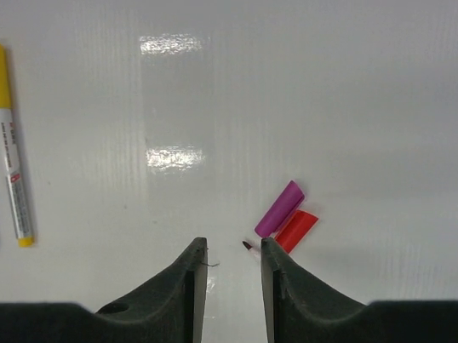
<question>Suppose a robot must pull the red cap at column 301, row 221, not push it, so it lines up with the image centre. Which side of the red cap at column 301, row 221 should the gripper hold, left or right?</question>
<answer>left</answer>
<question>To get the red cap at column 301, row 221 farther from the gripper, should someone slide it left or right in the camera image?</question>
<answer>right</answer>
